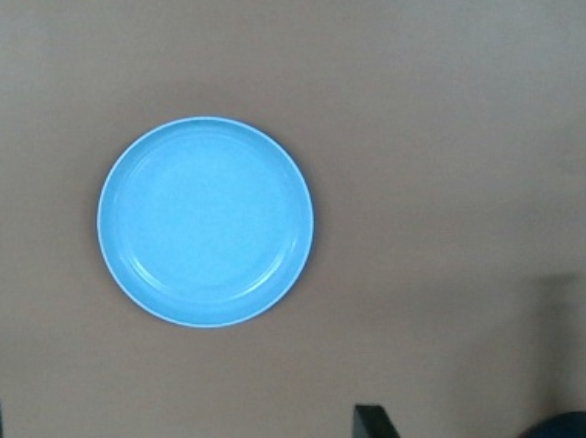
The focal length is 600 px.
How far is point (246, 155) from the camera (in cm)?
54.9
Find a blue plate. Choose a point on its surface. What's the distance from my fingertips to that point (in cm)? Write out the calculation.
Where the fingertips would meet: pixel (183, 418), depth ≈ 16.4 cm
Blue plate: pixel (206, 222), depth ≈ 56.0 cm
Forward = object depth − fingertip depth = 56.0 − 16.4 = 39.6 cm
Right of the fingertips ≈ -0.4 cm
Down from the fingertips ≈ -4.1 cm
Total distance = √(forward² + right² + down²) = √(39.6² + (-0.4)² + (-4.1)²) = 39.8 cm
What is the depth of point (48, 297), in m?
0.582
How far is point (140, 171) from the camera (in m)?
0.547
